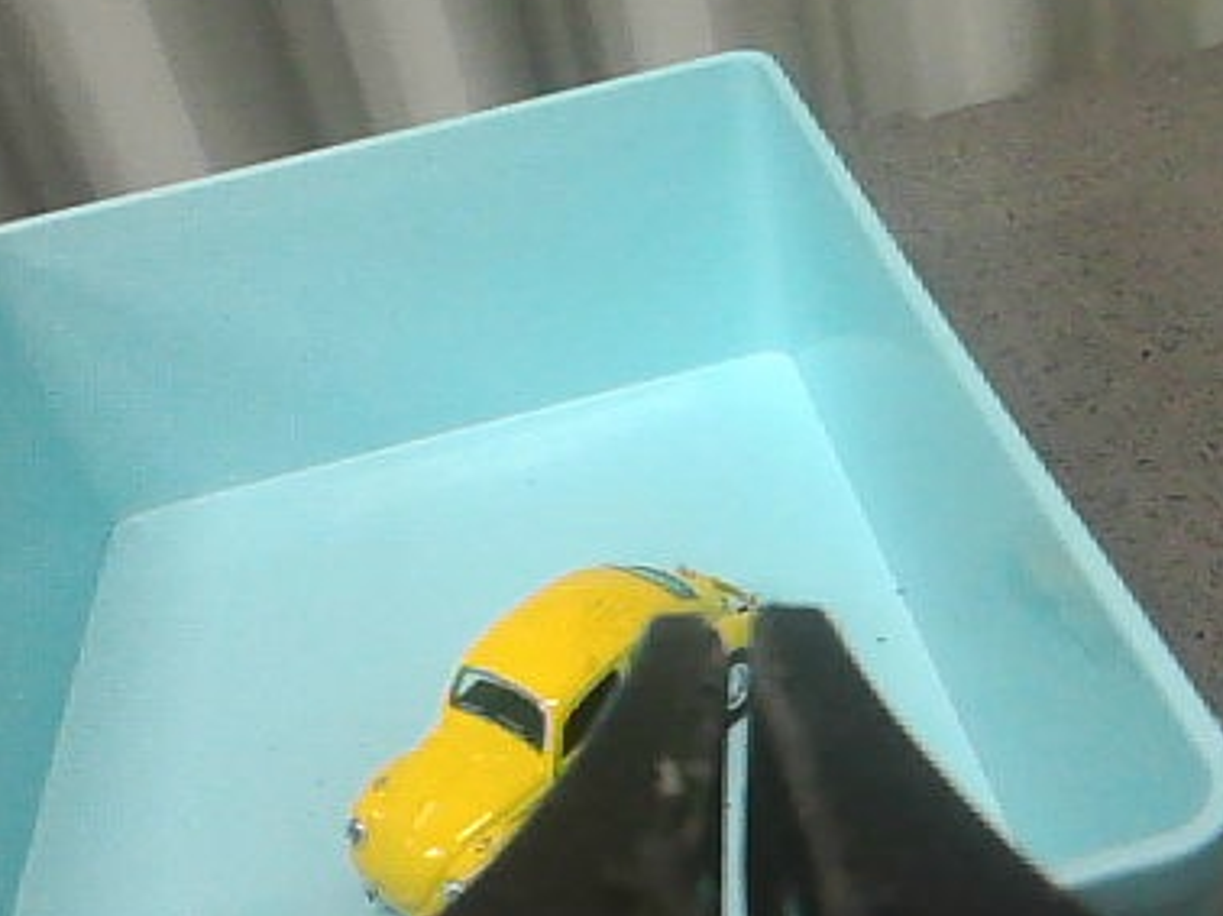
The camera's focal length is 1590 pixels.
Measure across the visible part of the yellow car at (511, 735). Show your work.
Real size ≈ 10.6 cm
Opposite edges: (351, 846), (730, 586)
Size in the image = sqrt((730 - 351)^2 + (846 - 586)^2) = 460 px
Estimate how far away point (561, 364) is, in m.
0.510
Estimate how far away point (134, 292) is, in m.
0.476
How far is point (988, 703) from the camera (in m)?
0.335
